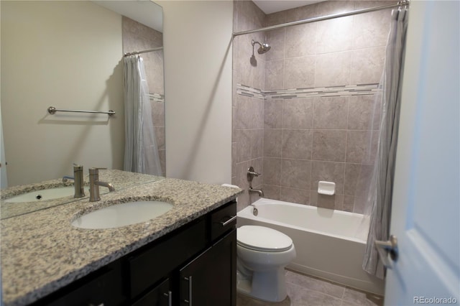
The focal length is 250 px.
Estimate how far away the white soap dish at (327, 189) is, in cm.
271.3
